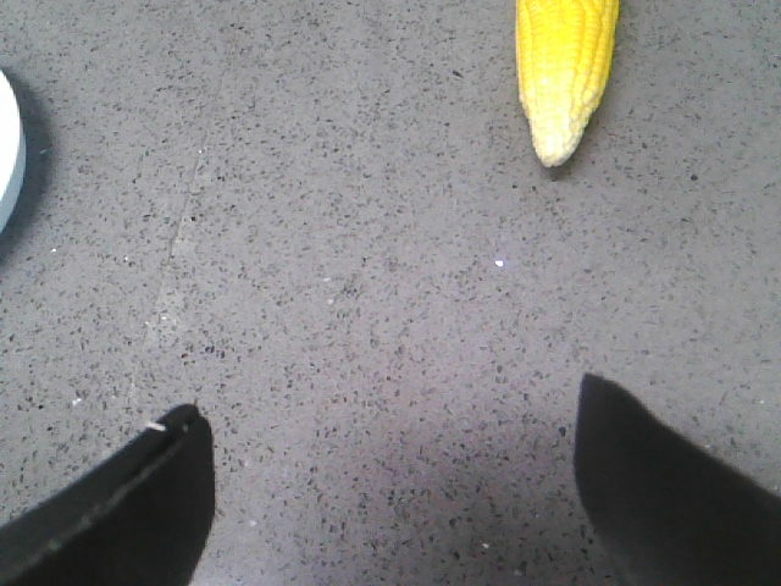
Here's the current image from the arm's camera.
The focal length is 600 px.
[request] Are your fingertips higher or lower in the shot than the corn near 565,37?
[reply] Lower
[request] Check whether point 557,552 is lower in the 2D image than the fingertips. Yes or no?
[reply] Yes
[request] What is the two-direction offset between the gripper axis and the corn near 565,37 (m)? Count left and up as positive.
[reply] (-0.076, 0.077)
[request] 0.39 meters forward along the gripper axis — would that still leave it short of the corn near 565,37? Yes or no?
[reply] No
